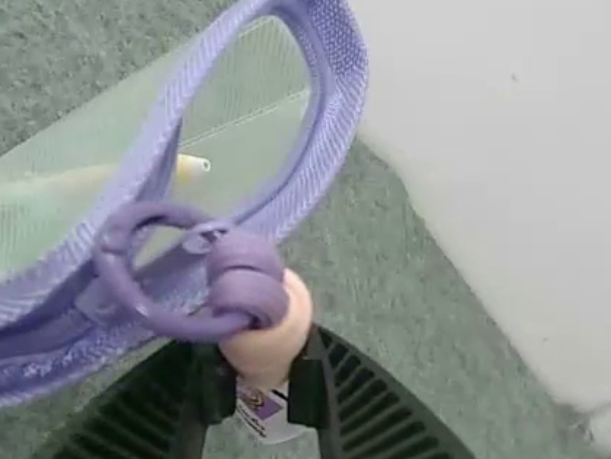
**Could you check which is nearer to the camera, the point at (281, 326) or the point at (575, 240)? Answer in JSON.**
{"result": "point at (281, 326)"}

**Could you check which is nearer to the camera, the point at (157, 377) or the point at (8, 56)? Answer in JSON.**
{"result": "point at (157, 377)"}

**Could you check which is nearer to the camera, the point at (408, 142) or the point at (145, 427)? Answer in JSON.**
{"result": "point at (145, 427)"}

**Could you estimate how far the point at (502, 73) is from the camera in mm? Answer in JSON.**
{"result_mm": 467}

**how far is it the point at (502, 73) to the point at (145, 427)
Report lengths in mm. Answer in JSON.**
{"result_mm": 431}

